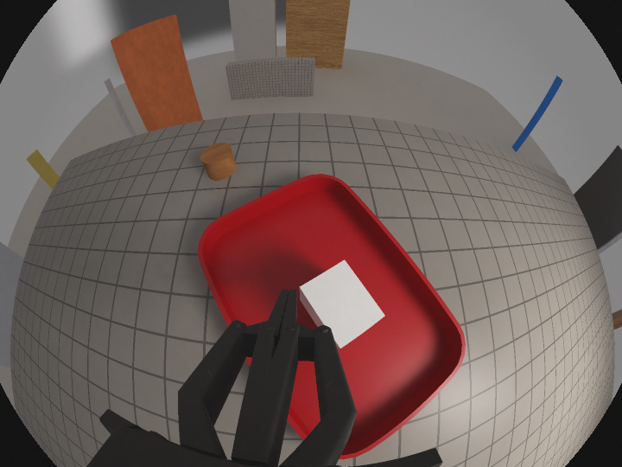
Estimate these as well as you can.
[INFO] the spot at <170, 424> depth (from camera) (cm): 11.8
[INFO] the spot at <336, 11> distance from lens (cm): 151.7
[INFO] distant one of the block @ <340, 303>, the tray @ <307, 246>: tray
